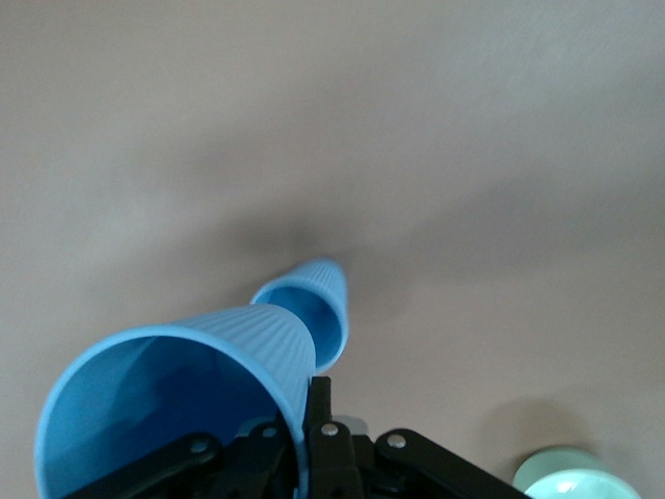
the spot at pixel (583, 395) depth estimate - 41.2 centimeters
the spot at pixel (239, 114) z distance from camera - 38.9 centimeters
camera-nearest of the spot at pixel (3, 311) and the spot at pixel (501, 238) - the spot at pixel (501, 238)
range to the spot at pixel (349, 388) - 45.3 centimeters
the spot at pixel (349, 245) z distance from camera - 40.8 centimeters
